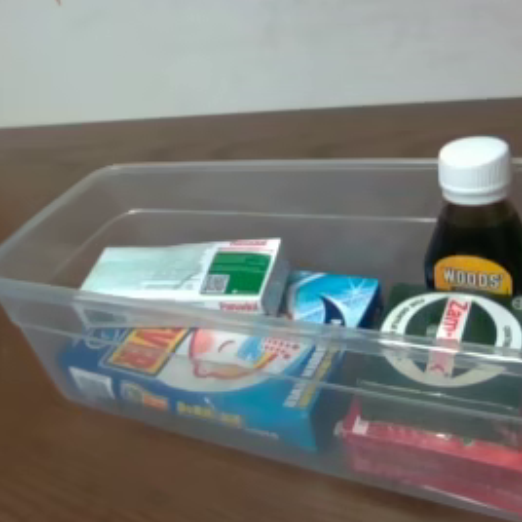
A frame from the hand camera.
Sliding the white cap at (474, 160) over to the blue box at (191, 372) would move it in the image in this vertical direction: down.
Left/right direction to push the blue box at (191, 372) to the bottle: right.
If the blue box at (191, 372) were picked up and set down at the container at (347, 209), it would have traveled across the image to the right.
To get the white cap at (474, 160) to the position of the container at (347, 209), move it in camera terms 0.040 metres left, 0.018 metres down and 0.078 metres forward.
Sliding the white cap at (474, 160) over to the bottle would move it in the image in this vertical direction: down.
